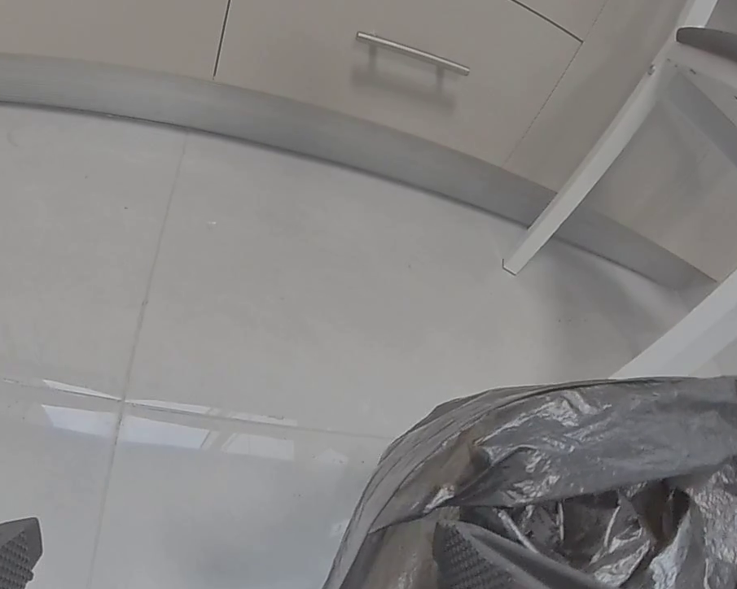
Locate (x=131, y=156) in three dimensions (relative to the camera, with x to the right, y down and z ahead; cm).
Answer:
(-30.9, -19.6, 49.6)

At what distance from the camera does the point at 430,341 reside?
513 mm

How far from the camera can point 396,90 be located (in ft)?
1.832

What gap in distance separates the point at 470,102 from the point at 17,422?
657 mm

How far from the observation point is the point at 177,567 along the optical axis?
0.786 ft

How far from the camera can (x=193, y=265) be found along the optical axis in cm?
42.2

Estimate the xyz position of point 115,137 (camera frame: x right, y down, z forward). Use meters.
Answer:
(-0.345, -0.236, 0.509)

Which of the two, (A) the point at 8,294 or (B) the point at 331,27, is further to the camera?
(B) the point at 331,27

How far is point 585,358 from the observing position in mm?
658

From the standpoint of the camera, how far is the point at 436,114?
596 mm

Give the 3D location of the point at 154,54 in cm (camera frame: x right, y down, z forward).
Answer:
(-24.8, -31.4, 44.5)

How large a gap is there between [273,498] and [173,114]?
550mm

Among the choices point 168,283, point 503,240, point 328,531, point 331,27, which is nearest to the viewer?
point 328,531

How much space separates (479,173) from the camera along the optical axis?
74.4 cm

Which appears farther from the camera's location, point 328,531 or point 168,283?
point 168,283

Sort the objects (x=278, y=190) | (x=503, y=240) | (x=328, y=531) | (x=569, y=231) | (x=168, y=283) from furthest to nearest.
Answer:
1. (x=569, y=231)
2. (x=503, y=240)
3. (x=278, y=190)
4. (x=168, y=283)
5. (x=328, y=531)

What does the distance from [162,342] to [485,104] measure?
21.10 inches

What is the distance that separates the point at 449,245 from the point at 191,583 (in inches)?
22.49

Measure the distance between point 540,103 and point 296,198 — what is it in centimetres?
38.6

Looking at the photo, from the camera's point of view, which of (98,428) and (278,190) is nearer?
(98,428)

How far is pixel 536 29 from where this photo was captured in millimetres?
520

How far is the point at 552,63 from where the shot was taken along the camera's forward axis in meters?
0.560

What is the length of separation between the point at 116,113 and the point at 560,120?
0.671m
